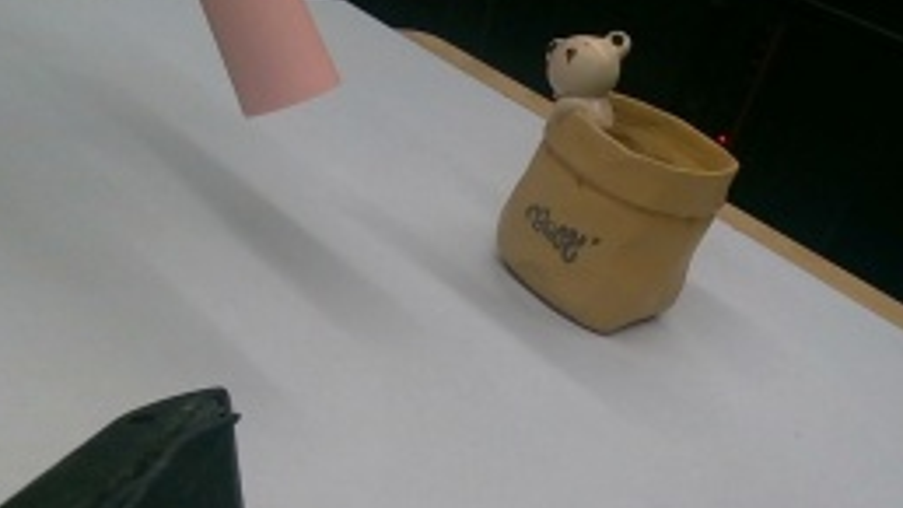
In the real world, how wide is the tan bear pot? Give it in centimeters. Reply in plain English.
The real-world width of the tan bear pot is close to 7.6 centimeters.
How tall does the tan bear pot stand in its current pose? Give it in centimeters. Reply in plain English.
In this pose, the height of the tan bear pot is 7.6 centimeters.
